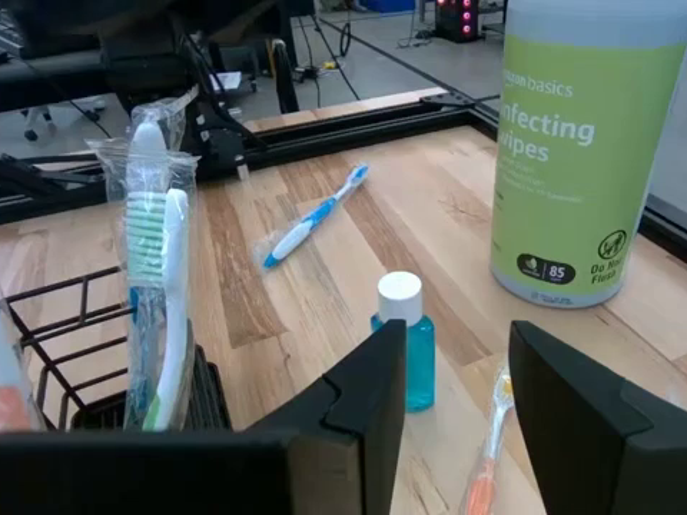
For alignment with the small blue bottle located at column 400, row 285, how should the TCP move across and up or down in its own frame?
1.7 cm to the left and 4.0 cm down

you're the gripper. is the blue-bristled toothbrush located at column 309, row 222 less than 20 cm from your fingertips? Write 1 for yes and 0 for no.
0

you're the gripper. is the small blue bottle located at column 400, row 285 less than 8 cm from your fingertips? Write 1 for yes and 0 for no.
0

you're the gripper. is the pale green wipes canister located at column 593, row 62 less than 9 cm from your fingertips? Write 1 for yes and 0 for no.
0

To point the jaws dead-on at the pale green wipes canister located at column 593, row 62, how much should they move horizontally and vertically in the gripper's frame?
8.4 cm to the right and 6.7 cm up

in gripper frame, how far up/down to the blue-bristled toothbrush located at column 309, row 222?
6.7 cm down

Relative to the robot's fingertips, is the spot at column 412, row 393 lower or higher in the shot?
lower

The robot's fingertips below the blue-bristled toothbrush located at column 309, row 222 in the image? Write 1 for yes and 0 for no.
1

